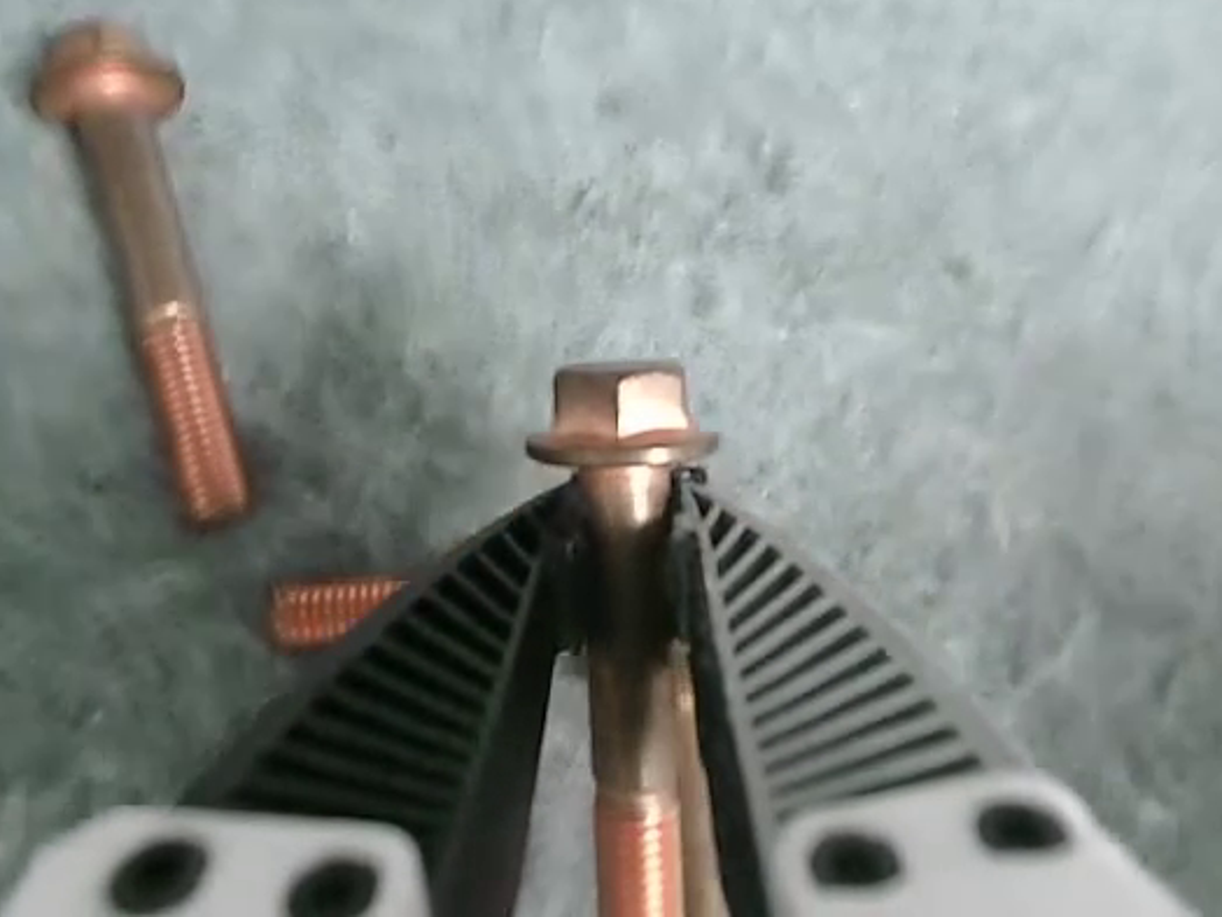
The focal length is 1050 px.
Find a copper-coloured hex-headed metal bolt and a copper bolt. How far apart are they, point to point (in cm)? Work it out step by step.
Copper-coloured hex-headed metal bolt: at (99, 87), depth ≈ 15.3 cm
Copper bolt: at (313, 614), depth ≈ 13.8 cm
Difference in the image plane ≈ 8.1 cm
Depth difference = 15.3 − 13.8 = 1.5 cm
Total distance = √(difference in the image plane² + depth difference²) = √(8.1² + 1.5²) = 8.2 cm
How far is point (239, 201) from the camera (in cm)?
16.5
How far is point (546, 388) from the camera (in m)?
0.170
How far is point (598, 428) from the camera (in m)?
0.116
